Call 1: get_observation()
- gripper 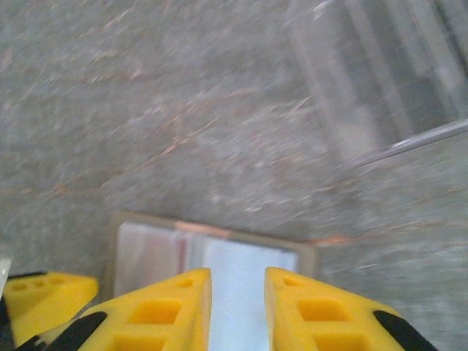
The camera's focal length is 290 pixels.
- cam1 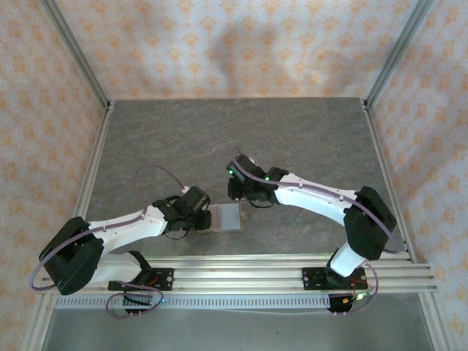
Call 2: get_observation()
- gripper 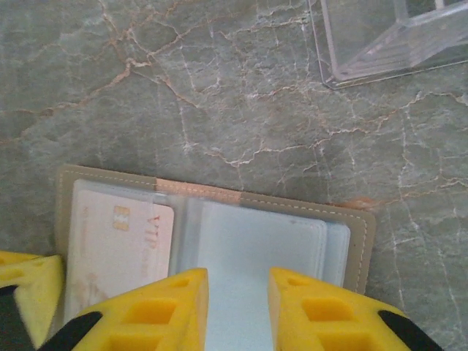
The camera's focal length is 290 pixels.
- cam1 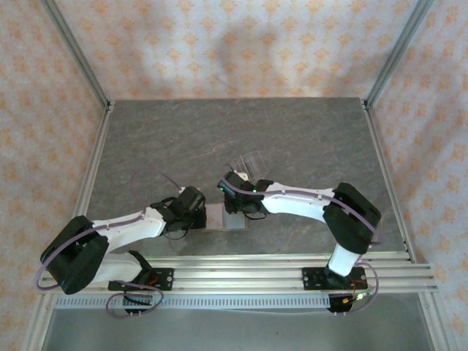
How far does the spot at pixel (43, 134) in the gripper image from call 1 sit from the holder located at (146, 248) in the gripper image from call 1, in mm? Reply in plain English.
The holder located at (146, 248) in the gripper image from call 1 and the spot at pixel (43, 134) in the gripper image from call 1 are 149 mm apart.
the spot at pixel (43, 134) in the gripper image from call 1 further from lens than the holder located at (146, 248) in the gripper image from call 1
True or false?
true
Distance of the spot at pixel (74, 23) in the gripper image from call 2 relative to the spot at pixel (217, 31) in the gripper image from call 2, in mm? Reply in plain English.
The distance from the spot at pixel (217, 31) in the gripper image from call 2 to the spot at pixel (74, 23) in the gripper image from call 2 is 83 mm.
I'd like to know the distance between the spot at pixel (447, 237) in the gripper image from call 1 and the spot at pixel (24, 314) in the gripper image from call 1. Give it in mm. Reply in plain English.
Measured in 3D, the distance from the spot at pixel (447, 237) in the gripper image from call 1 to the spot at pixel (24, 314) in the gripper image from call 1 is 261 mm.
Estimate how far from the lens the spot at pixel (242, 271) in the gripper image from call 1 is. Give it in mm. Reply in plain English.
Along the camera's viewing axis, the spot at pixel (242, 271) in the gripper image from call 1 is 196 mm out.
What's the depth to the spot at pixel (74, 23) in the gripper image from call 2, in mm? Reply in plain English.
The spot at pixel (74, 23) in the gripper image from call 2 has a depth from the camera of 154 mm.
